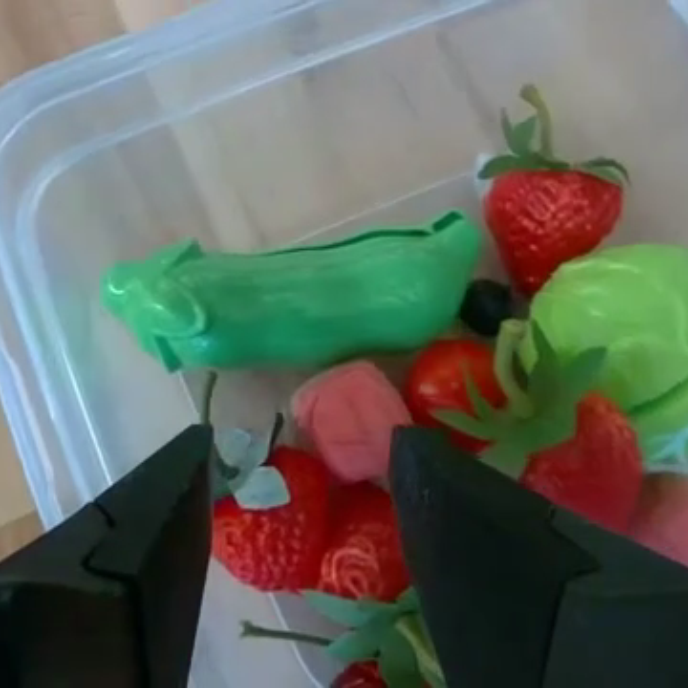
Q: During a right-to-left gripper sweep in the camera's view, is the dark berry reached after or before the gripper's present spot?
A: Before.
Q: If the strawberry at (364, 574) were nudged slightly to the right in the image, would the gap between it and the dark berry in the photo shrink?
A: Yes.
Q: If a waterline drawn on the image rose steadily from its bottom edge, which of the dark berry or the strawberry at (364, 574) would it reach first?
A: The strawberry.
